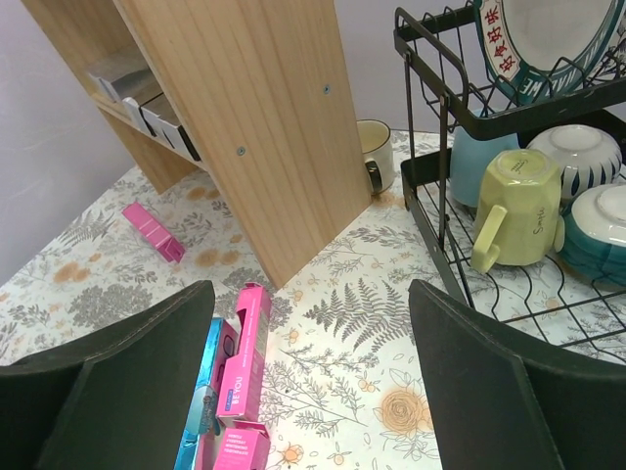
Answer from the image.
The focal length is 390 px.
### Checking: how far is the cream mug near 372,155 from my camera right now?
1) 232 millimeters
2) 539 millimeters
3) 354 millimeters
2)

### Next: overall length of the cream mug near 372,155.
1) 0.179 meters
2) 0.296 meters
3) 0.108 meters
3)

